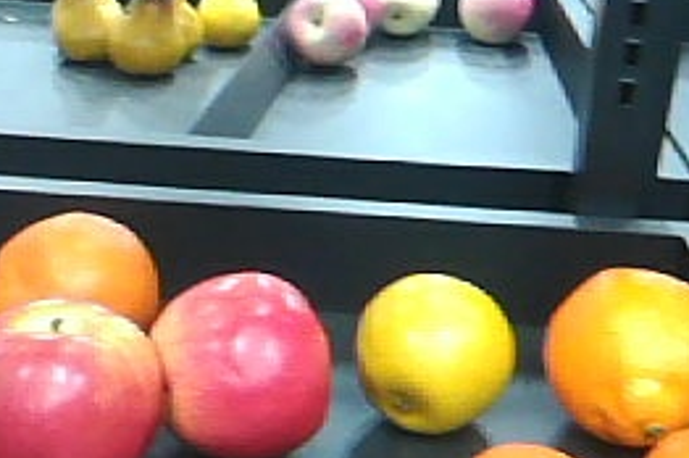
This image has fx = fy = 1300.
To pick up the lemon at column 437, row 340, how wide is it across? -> It measures about 8.3 cm.
